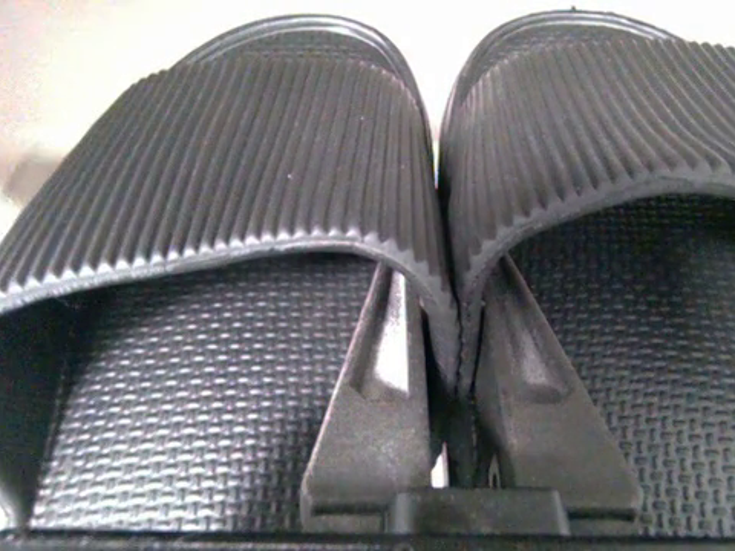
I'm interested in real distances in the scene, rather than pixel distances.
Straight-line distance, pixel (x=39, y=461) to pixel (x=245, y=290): 0.052 m.
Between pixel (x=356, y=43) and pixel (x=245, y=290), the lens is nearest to pixel (x=245, y=290).
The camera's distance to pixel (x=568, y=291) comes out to 0.117 m.
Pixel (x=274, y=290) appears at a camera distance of 0.118 m.
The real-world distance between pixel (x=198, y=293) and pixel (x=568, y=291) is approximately 0.087 m.
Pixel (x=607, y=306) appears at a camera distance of 0.114 m.
